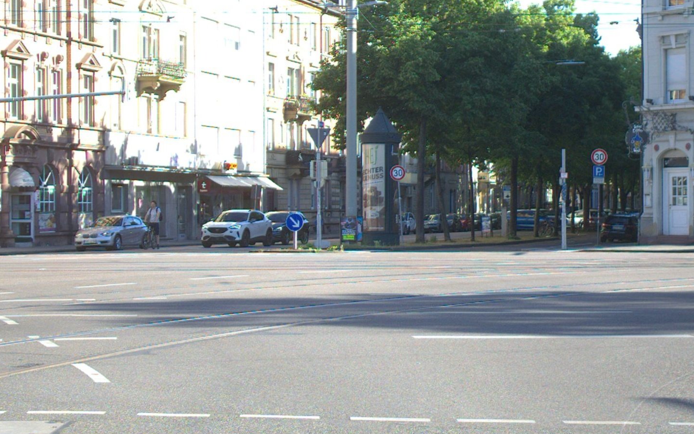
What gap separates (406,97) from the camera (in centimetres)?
7086

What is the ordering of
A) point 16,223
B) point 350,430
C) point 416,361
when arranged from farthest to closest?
1. point 16,223
2. point 416,361
3. point 350,430

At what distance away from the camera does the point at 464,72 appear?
69575 mm

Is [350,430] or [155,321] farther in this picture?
[155,321]

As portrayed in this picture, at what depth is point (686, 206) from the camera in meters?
59.2

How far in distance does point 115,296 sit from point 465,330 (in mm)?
7322

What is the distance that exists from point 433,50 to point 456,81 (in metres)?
4.71

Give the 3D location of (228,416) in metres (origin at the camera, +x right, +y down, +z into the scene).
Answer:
(-0.79, 1.31, 10.95)

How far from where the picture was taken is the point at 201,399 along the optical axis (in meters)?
11.8

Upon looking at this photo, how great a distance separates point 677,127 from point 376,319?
41796mm

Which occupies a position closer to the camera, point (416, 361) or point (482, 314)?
point (416, 361)

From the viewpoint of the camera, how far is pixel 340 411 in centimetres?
1123

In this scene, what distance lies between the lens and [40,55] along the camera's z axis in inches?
2730

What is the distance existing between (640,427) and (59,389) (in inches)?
171

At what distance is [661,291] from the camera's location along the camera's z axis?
2445 centimetres

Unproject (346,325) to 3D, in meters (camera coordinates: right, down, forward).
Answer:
(0.00, 1.19, 18.34)

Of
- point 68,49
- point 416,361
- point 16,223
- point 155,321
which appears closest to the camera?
point 416,361

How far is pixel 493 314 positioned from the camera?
65.9 feet

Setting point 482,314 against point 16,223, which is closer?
point 482,314

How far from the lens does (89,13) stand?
242ft

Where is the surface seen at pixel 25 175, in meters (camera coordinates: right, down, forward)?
(-13.20, -1.67, 68.14)

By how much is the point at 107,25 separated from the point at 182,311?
187 feet

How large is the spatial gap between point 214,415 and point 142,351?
4.18m
